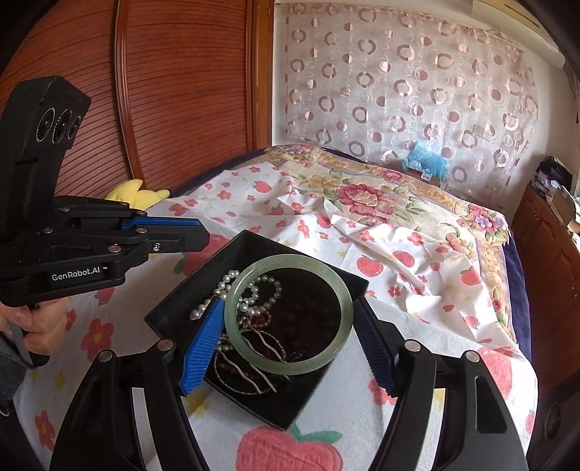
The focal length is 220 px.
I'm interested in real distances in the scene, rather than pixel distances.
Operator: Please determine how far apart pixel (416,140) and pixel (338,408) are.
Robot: approx. 76.0 inches
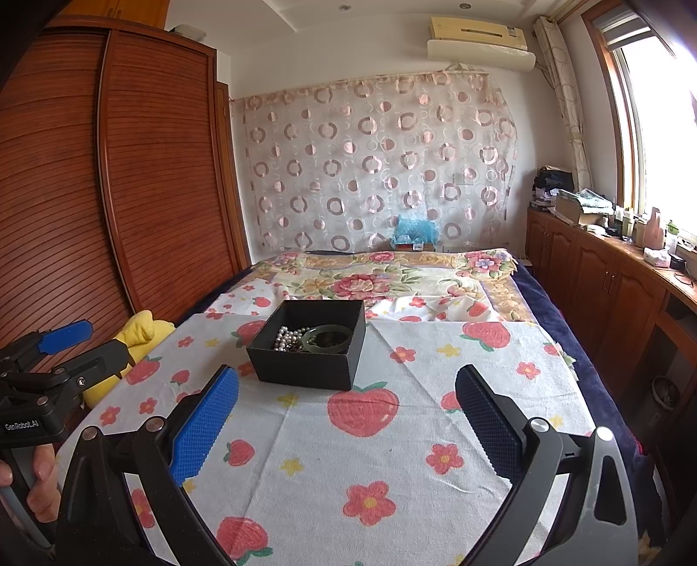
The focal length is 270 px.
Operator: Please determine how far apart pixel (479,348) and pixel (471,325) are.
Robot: approx. 2.3 inches
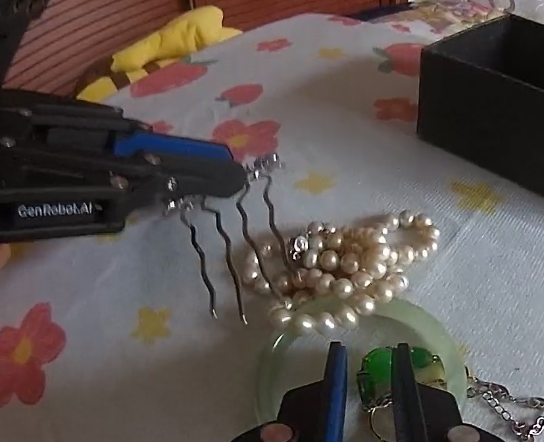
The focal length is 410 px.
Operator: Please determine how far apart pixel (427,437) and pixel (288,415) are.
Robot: approx. 1.3 inches
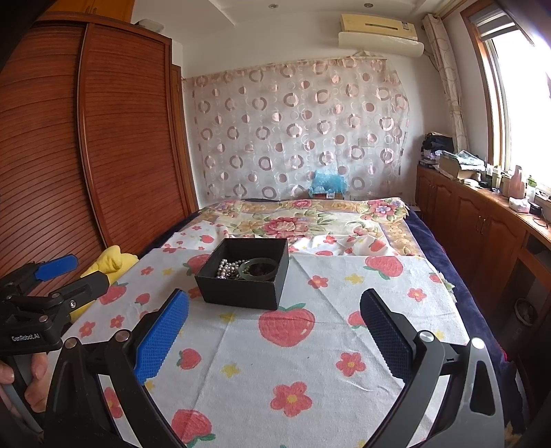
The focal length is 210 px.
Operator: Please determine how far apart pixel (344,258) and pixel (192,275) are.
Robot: approx. 12.2 inches
